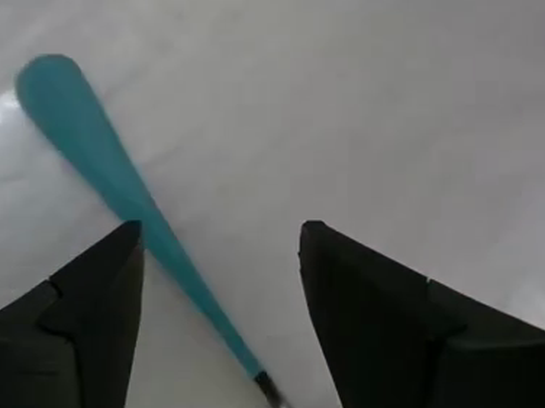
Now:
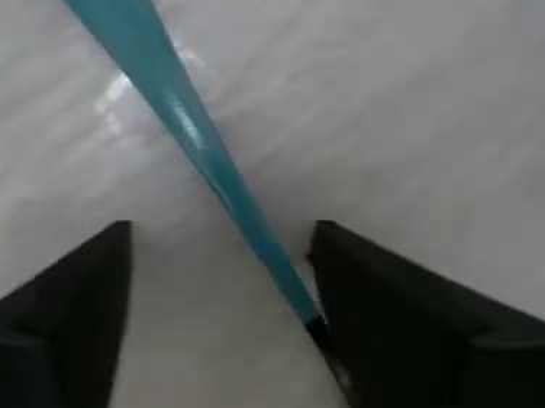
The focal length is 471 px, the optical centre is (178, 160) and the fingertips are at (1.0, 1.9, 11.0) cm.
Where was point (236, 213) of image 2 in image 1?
[191, 296]
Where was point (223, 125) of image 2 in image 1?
[179, 228]
